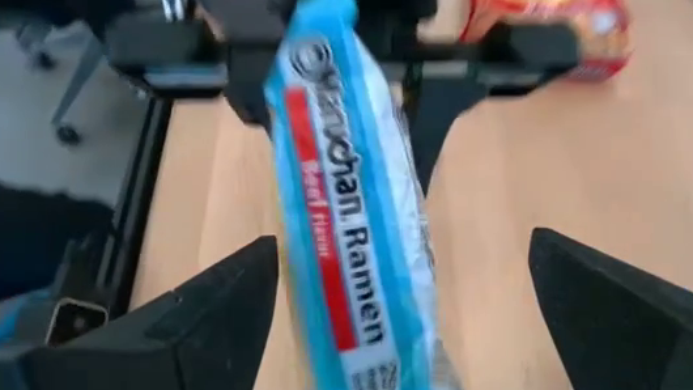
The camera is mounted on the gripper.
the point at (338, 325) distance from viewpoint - 9 cm
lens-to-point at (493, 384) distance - 26 cm
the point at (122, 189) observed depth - 35 cm
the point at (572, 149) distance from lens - 32 cm
